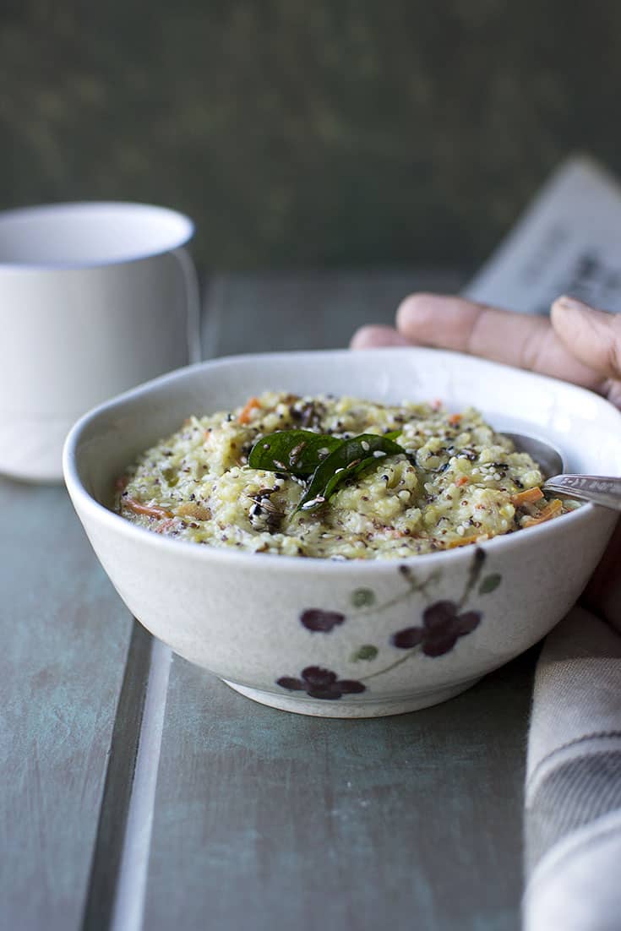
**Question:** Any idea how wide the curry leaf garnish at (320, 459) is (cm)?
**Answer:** 1.9 centimetres.

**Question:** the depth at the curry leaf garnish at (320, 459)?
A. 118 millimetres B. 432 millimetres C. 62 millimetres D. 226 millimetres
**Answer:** B

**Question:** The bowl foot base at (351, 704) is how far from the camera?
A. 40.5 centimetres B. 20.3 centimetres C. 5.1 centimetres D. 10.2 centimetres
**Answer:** A

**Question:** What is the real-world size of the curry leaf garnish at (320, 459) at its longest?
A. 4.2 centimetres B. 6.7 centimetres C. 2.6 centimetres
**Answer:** A

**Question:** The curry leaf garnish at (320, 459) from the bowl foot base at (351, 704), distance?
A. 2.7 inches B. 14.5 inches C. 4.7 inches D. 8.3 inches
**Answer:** A

